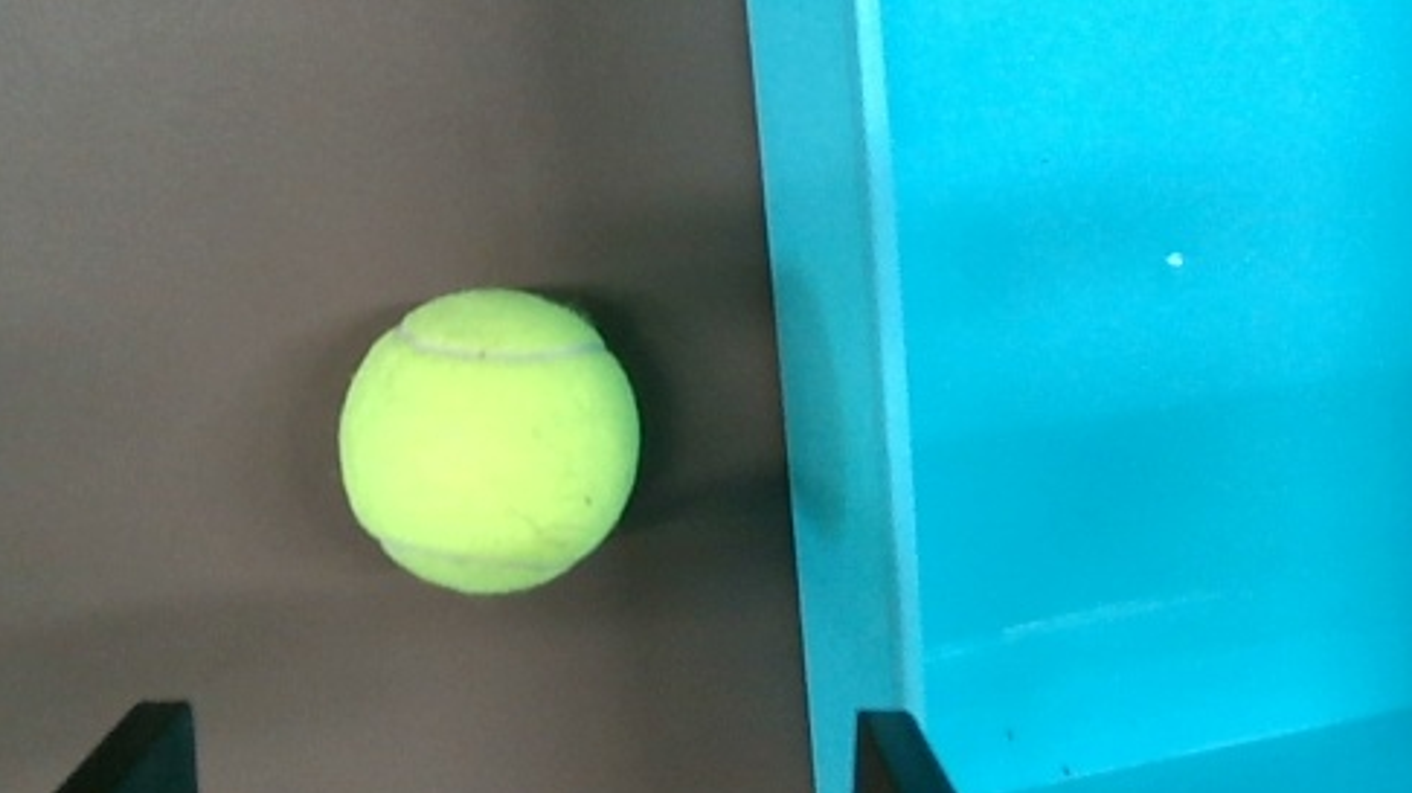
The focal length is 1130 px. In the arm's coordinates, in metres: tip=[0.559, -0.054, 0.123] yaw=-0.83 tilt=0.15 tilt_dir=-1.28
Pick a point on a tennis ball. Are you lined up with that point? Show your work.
Tennis ball: pixel (489, 431)
Where the gripper would land: (508, 558)
Offset right in the picture ≈ -0.003 m
Offset up in the picture ≈ 0.027 m
Picture right, in the arm's axes = (cos(yaw), sin(yaw)) = (cos(-0.83), sin(-0.83)) = (0.675, -0.738)
Picture up, in the arm's axes = (-sin(yaw), cos(yaw)) = (0.738, 0.675)
Move = offset right × picture right + offset up × picture up = -0.003 × (0.675, -0.738) + 0.027 × (0.738, 0.675) = (0.018, 0.020) m
Goal = tip + move = (0.559, -0.054) + (0.018, 0.020) = (0.577, -0.034) m
Length of the move = √(0.018² + 0.020²) = 0.027 m
Lined up (within 0.02 m)? 0.027 ≥ 0.02, so no
